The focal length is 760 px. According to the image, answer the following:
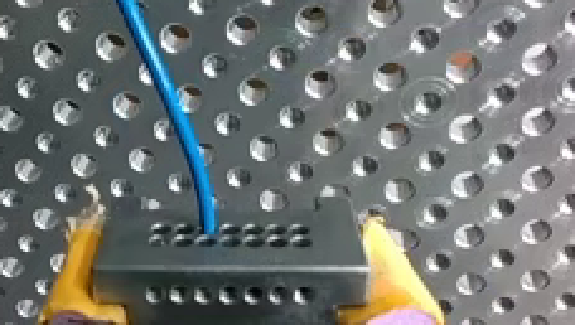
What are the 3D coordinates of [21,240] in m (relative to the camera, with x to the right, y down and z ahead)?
(-0.095, 0.028, 0.265)

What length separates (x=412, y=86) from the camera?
225mm

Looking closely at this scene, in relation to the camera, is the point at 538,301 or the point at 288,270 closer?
the point at 288,270

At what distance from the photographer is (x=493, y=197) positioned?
0.804 ft

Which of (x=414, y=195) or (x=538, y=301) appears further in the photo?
(x=538, y=301)

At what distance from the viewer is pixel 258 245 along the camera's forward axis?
0.117 meters

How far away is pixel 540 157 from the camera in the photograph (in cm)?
23.6

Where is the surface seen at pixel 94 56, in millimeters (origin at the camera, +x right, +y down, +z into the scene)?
(-58, -32, 224)

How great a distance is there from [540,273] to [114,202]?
0.473 feet

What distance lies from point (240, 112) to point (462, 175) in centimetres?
7.2

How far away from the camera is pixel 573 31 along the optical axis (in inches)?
8.48

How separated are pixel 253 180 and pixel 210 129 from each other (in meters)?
0.023

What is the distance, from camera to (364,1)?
21.2 centimetres

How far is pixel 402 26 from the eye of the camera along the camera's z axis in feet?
0.707

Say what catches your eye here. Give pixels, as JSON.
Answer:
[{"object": "black connector", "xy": [235, 258]}]

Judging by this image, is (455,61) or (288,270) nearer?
(288,270)

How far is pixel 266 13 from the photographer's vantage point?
21.5cm

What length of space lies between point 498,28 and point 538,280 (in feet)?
0.308
